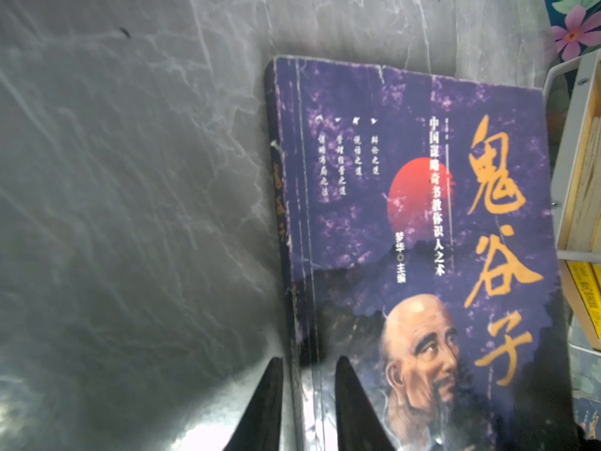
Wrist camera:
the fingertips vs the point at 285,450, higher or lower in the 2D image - higher
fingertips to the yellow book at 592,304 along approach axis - 12.3 centimeters
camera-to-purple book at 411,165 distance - 11.1 centimeters
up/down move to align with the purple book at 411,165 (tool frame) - up: 6.1 centimeters
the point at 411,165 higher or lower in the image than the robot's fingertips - higher
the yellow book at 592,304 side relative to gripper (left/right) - right
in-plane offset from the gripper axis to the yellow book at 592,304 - right: 27.7 centimeters; down: 8.4 centimeters
